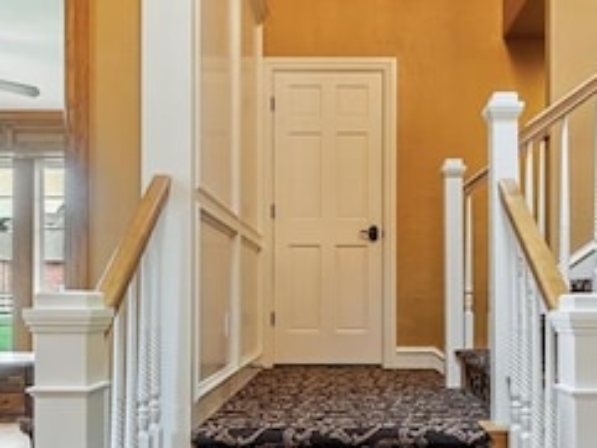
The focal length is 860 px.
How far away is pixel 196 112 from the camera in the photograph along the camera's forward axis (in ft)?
9.57

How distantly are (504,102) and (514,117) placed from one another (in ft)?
0.21

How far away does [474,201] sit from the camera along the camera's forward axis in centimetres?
536

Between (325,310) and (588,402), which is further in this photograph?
(325,310)

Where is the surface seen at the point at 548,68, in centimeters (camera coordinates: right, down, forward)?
(130, -80, 448)

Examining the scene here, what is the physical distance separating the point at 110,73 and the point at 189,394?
3.62ft

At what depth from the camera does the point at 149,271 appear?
2.60 m

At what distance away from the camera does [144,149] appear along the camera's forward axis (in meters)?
2.81

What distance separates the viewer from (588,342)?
1.81m

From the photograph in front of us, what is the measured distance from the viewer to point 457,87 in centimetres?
548

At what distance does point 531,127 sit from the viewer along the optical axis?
134 inches

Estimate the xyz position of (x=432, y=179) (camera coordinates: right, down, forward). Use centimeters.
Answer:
(85, -27, 544)

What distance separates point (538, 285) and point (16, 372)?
4.61 meters

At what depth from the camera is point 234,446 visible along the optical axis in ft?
8.96

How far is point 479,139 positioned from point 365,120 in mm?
737

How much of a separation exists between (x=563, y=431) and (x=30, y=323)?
121 cm

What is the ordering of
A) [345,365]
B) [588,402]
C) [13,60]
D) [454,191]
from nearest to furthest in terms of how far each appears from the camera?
1. [588,402]
2. [454,191]
3. [345,365]
4. [13,60]

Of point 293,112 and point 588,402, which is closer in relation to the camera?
point 588,402

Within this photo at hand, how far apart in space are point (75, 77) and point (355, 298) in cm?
273

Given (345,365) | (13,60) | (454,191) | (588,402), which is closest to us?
(588,402)

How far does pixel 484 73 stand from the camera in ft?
18.0

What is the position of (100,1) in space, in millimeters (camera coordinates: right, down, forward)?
(-657, -735, 2997)
